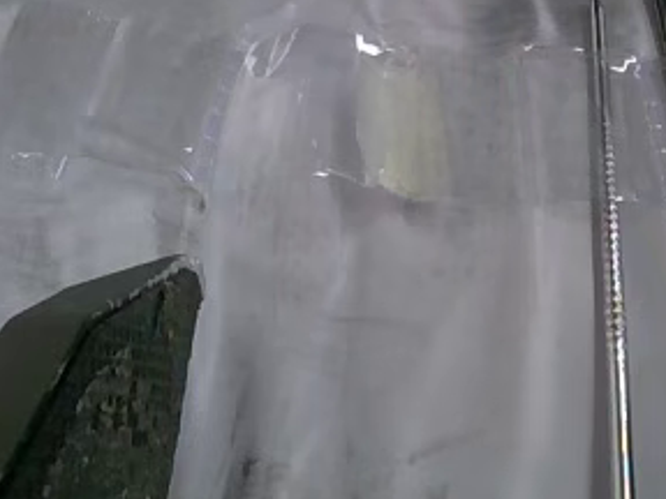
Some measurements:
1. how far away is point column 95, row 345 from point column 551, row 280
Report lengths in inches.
2
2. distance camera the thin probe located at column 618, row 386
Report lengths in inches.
4
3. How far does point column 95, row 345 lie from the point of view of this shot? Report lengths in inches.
3
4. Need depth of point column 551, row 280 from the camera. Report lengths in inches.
4
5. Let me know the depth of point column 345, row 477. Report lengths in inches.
4
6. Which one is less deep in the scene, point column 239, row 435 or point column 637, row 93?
point column 239, row 435
